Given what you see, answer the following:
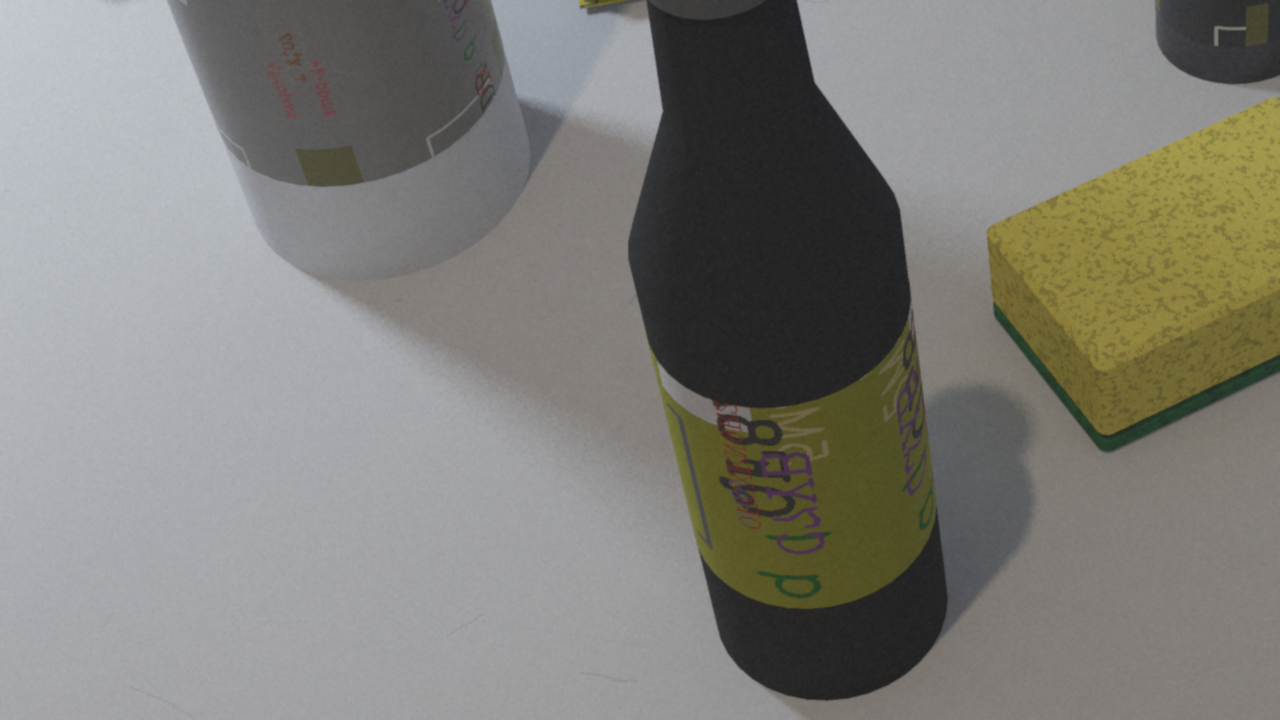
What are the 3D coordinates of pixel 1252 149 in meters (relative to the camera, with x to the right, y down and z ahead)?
(0.165, -0.057, 0.690)

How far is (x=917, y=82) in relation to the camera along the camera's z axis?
0.780m

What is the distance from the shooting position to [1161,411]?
26.59 inches

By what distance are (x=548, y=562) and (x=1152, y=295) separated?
173mm

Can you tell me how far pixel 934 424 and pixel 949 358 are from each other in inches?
0.93

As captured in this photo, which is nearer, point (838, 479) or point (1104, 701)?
point (838, 479)

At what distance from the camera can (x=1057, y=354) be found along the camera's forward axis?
2.217 ft

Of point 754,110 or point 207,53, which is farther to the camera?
point 207,53

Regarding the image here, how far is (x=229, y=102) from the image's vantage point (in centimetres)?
72.2

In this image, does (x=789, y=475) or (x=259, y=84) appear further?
(x=259, y=84)

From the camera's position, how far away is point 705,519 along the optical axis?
1.981 feet

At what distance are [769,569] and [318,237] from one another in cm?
21.3

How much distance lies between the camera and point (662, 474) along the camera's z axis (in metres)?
0.697

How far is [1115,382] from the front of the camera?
2.152ft

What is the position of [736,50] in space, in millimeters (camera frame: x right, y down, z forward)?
(19, -60, 498)

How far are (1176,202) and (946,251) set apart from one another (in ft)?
0.249

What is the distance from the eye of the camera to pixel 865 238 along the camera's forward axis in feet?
1.765
